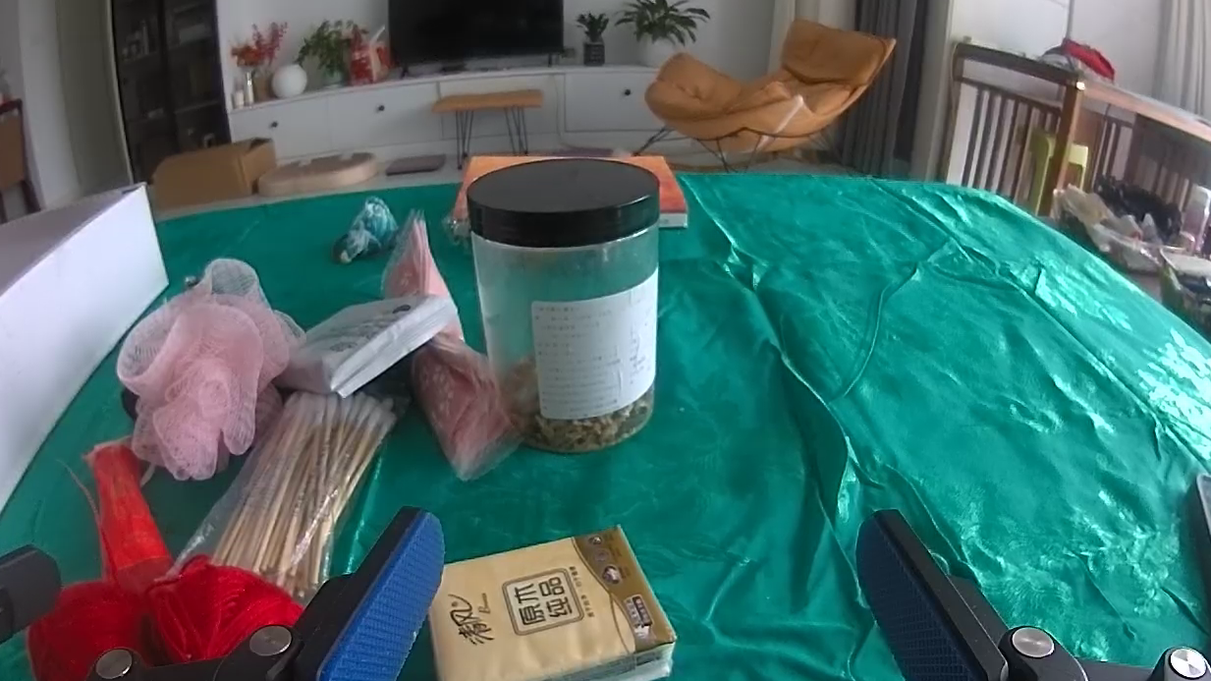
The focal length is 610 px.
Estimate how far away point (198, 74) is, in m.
2.254
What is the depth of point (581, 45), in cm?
262.6
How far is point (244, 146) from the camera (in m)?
2.253
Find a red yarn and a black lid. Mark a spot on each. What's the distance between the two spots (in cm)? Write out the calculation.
Red yarn: at (207, 608), depth ≈ 12.7 cm
Black lid: at (551, 199), depth ≈ 22.7 cm
Gap in the image plane ≈ 15.7 cm
Depth gap = 22.7 - 12.7 = 10.0 cm
Distance = sqrt(gap in the image plane^2 + depth gap^2) = sqrt(15.7^2 + 10.0^2) = 18.6 cm
